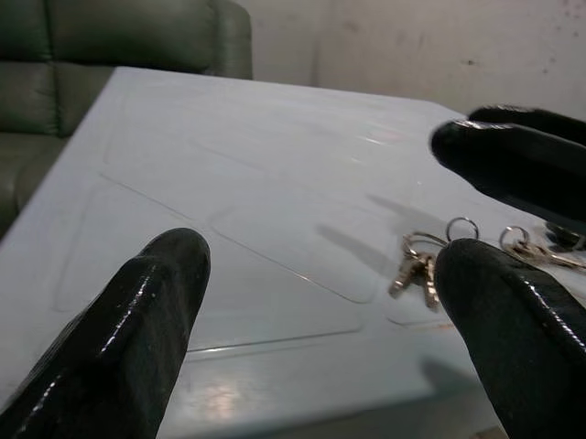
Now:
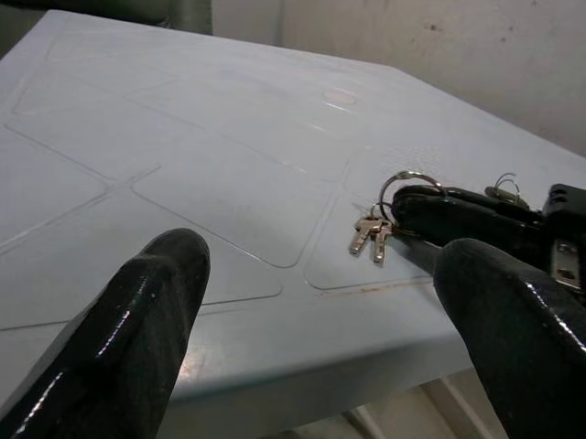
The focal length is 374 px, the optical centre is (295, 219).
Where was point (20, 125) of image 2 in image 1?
[111, 173]
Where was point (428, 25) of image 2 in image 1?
[464, 60]
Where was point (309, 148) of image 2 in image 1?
[366, 186]
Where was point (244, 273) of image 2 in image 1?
[325, 309]
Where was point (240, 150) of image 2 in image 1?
[302, 190]
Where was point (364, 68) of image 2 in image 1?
[404, 104]
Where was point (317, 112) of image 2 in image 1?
[366, 151]
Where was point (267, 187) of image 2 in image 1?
[333, 225]
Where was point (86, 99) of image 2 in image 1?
[160, 146]
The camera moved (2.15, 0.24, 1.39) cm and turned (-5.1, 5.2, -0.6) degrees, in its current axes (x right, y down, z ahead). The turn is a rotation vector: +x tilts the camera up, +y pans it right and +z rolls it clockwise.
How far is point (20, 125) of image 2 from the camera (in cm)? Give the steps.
Match in image 1: (111, 173)
Lens distortion: small
Corrected for the turn = (111, 173) rotated by (5.1, -5.2, 0.6) degrees = (64, 133)
Parallax in x = 64 - 20 = 44 px
Pixels from centre = 64 - 295 = -231 px
Depth = (focal length * move right - pixels from centre * move ahead) / parallax = (374 * 2.15 - (-231) * 1.39) / 44 = (804.1 - (-321.09)) / 44 = 1125.19 / 44 = 25.6 cm
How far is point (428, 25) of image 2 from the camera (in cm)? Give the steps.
Match in image 1: (464, 60)
Lens distortion: small
Corrected for the turn = (464, 60) rotated by (5.1, -5.2, 0.6) degrees = (433, 27)
Parallax in x = 433 - 428 = 5 px, too small to triangulate
Depth by eye ~ 98.7 cm
